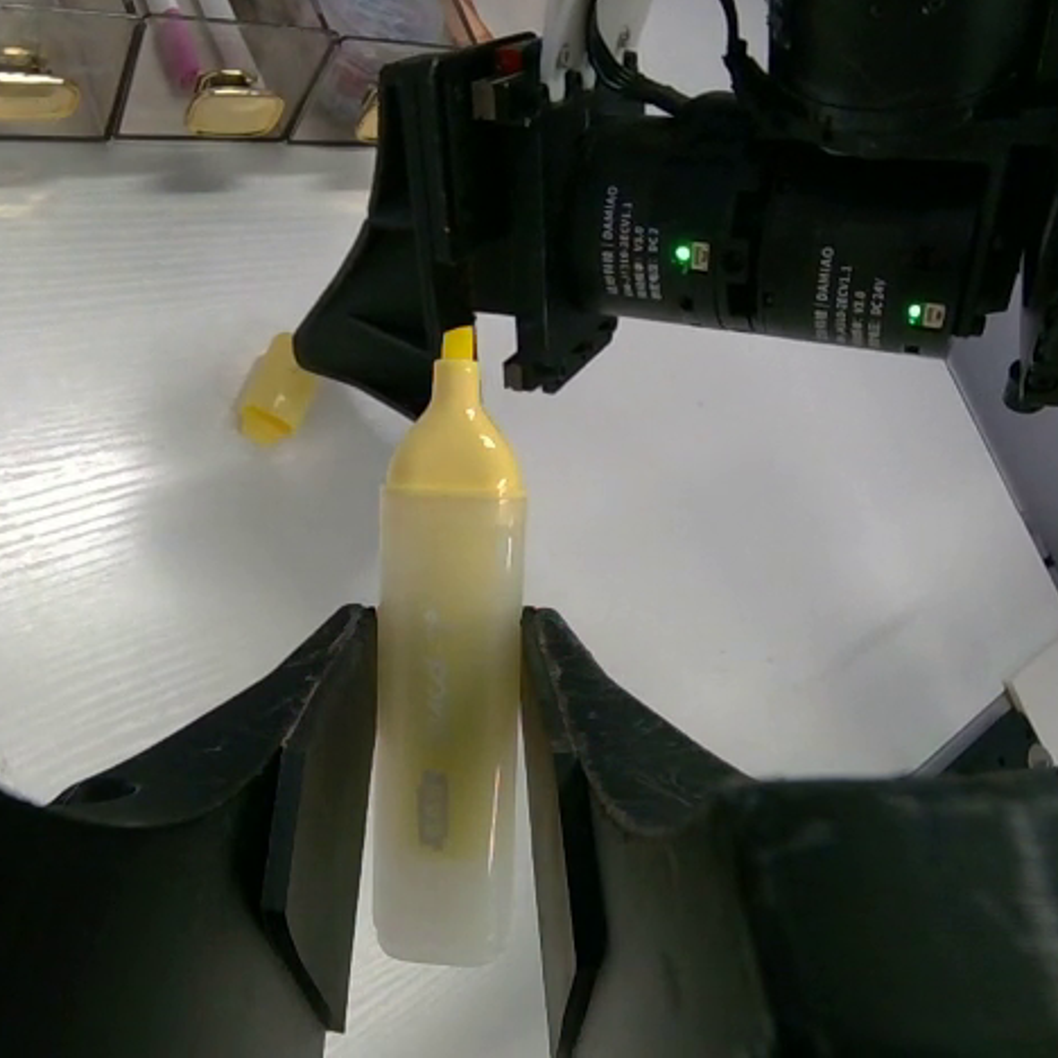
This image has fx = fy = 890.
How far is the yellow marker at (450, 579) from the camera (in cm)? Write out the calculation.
Actual size: about 10.4 cm
Edges: (438, 961), (459, 329)
Apparent size = sqrt((459 - 438)^2 + (961 - 329)^2) = 632 px
Distance = focal length * actual size / apparent size = 890 * 10.4 / 632 = 14.6 cm
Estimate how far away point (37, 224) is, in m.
0.332
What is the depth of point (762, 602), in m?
0.477
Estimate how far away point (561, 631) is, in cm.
12.9
